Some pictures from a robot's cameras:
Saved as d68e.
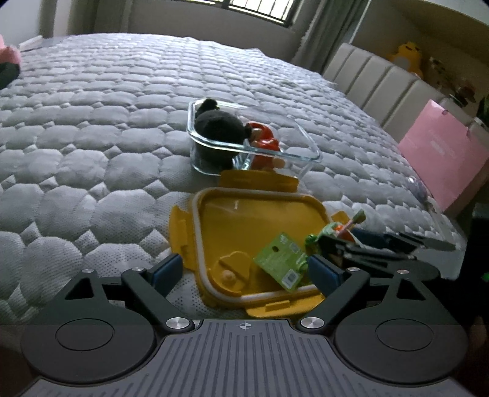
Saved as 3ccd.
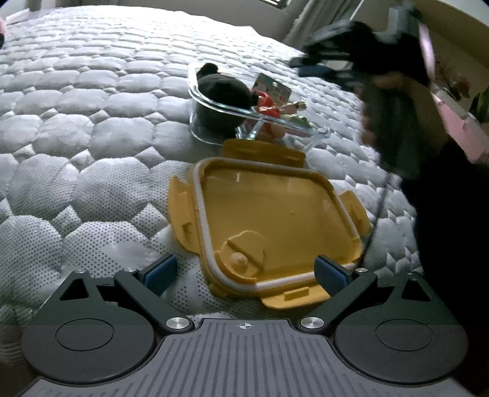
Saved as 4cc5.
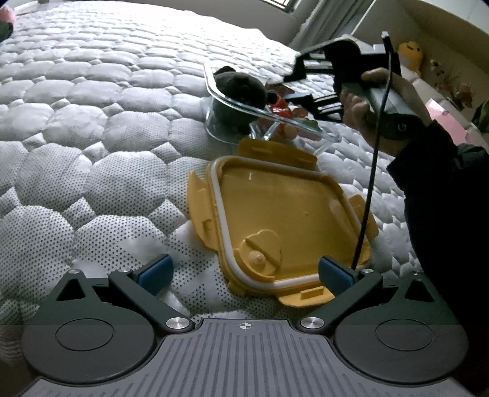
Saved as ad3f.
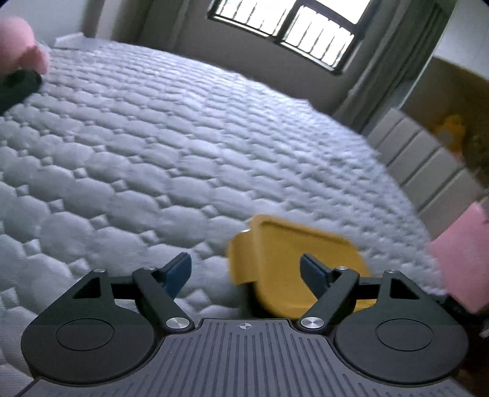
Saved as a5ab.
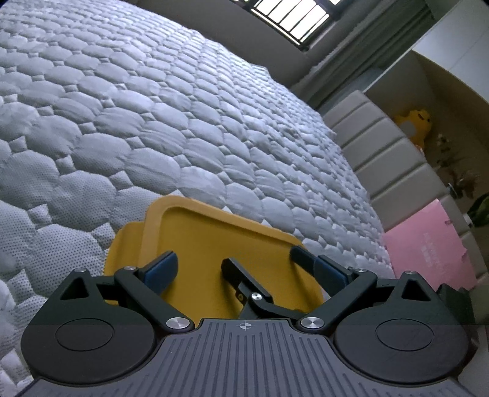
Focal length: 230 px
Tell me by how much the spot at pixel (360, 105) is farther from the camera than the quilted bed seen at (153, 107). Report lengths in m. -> 0.812
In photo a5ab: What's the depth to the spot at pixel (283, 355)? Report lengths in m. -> 0.048
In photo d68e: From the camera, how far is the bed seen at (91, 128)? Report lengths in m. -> 0.281
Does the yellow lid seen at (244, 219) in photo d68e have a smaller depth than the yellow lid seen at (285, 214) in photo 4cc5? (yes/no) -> no
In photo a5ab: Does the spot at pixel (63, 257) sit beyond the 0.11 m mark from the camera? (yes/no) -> yes
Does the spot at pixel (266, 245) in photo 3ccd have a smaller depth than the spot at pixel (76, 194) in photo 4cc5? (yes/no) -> no
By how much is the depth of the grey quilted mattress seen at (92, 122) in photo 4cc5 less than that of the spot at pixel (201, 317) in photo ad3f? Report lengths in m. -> 0.036
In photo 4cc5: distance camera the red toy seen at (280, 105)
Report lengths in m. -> 0.283
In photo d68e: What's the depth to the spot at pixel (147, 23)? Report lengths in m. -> 1.433
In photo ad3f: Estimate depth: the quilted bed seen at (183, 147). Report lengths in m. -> 0.435
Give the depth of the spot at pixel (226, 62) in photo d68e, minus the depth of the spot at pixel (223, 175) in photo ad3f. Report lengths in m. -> 0.356
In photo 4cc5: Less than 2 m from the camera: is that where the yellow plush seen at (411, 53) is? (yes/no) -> yes
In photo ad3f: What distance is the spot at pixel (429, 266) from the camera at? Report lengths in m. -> 0.533
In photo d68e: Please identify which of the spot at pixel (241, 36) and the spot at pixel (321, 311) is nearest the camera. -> spot at pixel (321, 311)
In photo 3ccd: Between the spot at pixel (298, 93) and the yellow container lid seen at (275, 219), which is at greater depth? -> spot at pixel (298, 93)
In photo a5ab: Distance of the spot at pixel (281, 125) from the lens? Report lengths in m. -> 0.663
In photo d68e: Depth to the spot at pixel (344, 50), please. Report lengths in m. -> 1.188
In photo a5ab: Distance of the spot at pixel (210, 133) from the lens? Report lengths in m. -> 0.398
